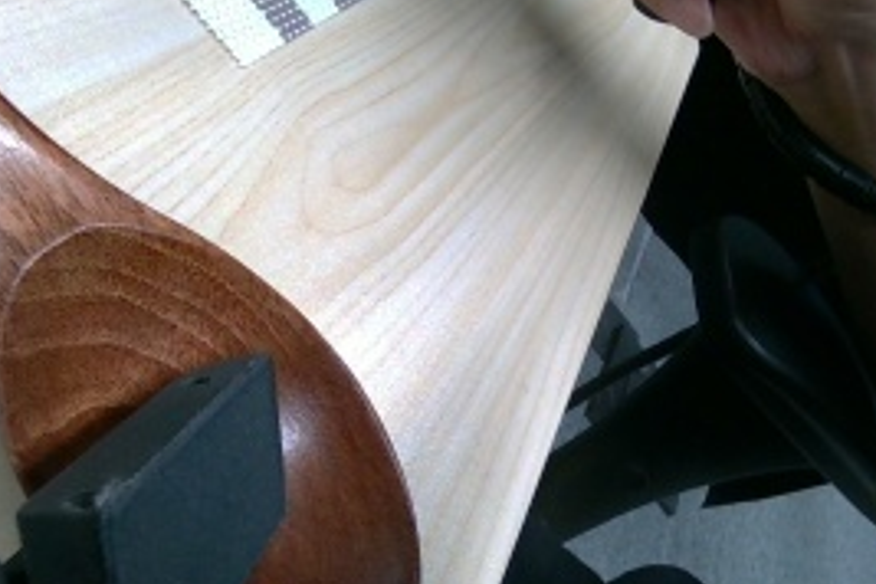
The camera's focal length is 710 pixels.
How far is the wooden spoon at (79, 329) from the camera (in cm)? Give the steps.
Physical span ≈ 2.7 cm
Edges: (0, 424), (172, 221)
Span in pixels = √((172 − 0)² + (424 − 221)²) = 266 px
Distance = focal length × physical span ÷ span in pixels = 710 × 2.7 ÷ 266 = 7.2 cm
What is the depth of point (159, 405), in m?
0.072
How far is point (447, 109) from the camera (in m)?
0.174
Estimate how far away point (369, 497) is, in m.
0.094
